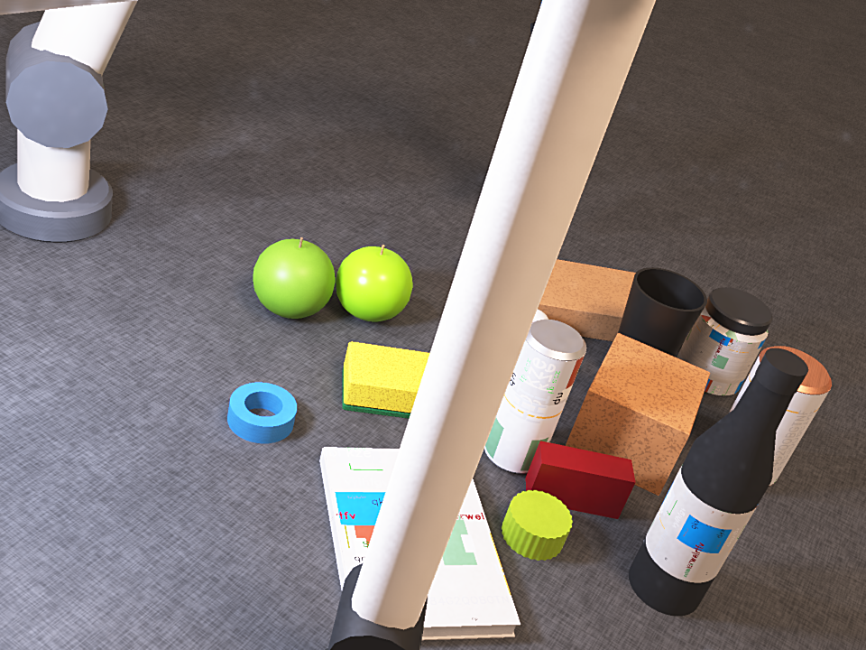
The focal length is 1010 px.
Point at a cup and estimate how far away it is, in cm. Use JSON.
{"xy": [658, 317], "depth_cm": 95.3}
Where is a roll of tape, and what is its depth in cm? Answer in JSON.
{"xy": [261, 424], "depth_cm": 82.4}
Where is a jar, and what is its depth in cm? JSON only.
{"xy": [727, 338], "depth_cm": 100.0}
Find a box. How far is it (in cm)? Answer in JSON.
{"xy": [640, 410], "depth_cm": 86.6}
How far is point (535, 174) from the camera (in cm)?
40.6
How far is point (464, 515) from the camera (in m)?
0.800
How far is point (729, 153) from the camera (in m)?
1.612
